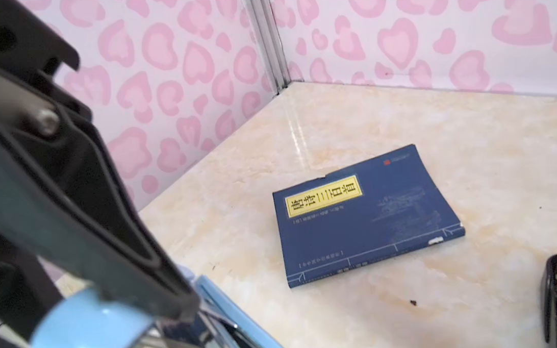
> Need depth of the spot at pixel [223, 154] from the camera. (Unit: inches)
Approximately 25.1 in.
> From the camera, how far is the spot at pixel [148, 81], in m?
Approximately 0.656 m.
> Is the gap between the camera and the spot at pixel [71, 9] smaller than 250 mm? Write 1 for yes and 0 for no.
0
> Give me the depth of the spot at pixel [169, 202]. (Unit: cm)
Approximately 57.0 cm.
